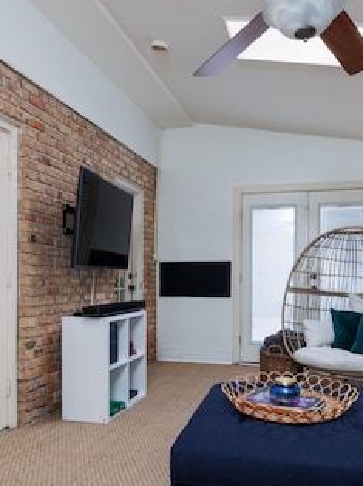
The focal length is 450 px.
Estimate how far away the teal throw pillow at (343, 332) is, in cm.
405.5
